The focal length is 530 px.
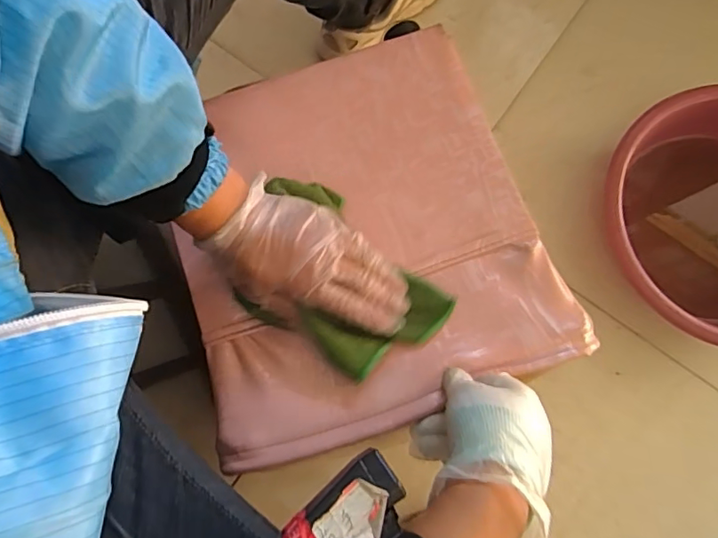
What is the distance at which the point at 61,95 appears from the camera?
0.249 m

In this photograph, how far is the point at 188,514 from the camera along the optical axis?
32.4 cm

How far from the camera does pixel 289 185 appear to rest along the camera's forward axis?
1.491 ft

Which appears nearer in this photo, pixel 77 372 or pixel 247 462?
pixel 77 372

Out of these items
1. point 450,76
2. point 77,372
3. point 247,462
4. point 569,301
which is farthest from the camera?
point 450,76

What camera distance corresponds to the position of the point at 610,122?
0.828 metres

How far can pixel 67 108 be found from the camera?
0.836 feet

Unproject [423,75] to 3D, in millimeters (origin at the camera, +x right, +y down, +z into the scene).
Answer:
(61, -182, 501)

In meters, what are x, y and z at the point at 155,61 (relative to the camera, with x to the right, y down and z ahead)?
(-0.111, -0.114, 0.293)

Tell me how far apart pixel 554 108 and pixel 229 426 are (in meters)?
0.706

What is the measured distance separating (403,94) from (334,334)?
235 millimetres

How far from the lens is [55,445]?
16.8cm

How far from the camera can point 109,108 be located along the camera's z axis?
270 mm

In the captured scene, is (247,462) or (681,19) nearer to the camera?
(247,462)

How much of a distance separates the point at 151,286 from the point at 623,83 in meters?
0.772

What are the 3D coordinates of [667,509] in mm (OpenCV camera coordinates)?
(432, 336, 746)

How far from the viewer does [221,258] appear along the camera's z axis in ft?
1.291

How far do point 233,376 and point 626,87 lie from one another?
2.465 feet

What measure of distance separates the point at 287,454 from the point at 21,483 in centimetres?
26.5

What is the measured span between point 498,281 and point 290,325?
17.8 cm

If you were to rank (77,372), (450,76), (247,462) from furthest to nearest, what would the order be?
(450,76) → (247,462) → (77,372)

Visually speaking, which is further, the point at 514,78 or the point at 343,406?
the point at 514,78

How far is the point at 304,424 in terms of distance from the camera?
0.411 meters
